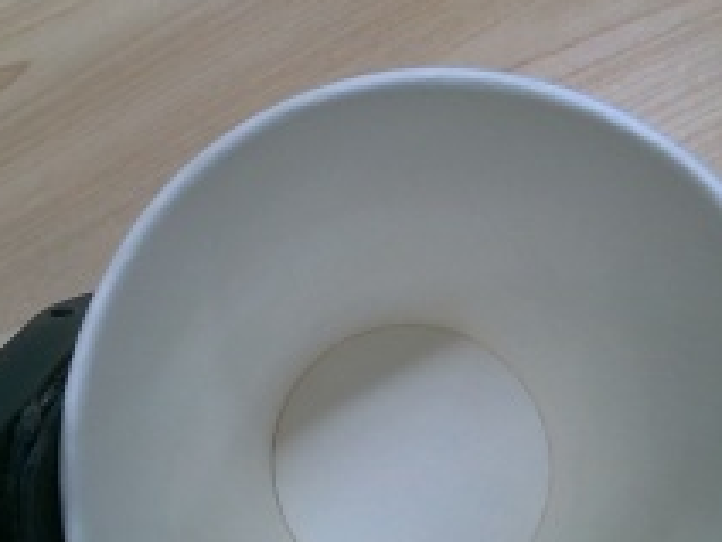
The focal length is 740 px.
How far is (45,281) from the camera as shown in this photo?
16.0cm

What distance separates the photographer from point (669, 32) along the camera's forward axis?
0.617 ft

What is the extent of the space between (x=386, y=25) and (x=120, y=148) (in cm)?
7.1

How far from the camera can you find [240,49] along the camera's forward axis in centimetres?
18.2

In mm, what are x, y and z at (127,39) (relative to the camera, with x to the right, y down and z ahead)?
(-57, -56, 181)

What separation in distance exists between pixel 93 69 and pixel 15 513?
13.9 centimetres

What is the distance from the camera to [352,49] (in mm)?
183

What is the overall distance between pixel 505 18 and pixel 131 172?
9.8 cm

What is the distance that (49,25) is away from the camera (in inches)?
7.15

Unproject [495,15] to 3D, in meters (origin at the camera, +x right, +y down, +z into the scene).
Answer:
(0.033, -0.062, 0.188)

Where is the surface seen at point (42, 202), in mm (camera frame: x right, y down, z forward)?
(-72, -15, 166)

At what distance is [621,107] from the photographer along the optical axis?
18.0 centimetres

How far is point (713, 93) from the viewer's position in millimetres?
183

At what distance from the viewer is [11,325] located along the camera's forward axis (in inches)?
6.13

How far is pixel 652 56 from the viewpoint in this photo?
186 mm
